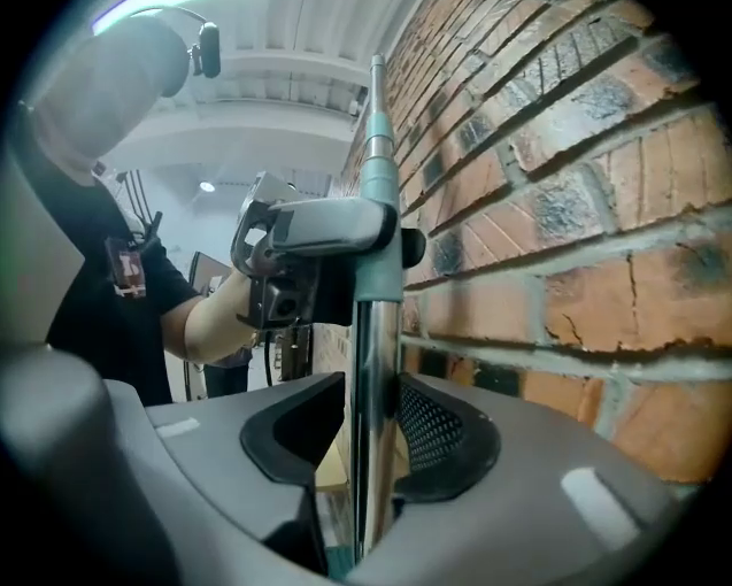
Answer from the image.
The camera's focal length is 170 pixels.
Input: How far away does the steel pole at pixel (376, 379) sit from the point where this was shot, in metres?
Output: 0.096
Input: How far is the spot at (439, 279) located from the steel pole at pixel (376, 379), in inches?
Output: 5.1
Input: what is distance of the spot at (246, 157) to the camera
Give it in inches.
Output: 47.5
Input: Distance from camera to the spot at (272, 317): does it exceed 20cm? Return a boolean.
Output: false
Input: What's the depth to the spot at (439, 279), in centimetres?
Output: 17.9
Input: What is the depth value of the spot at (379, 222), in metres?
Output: 0.070
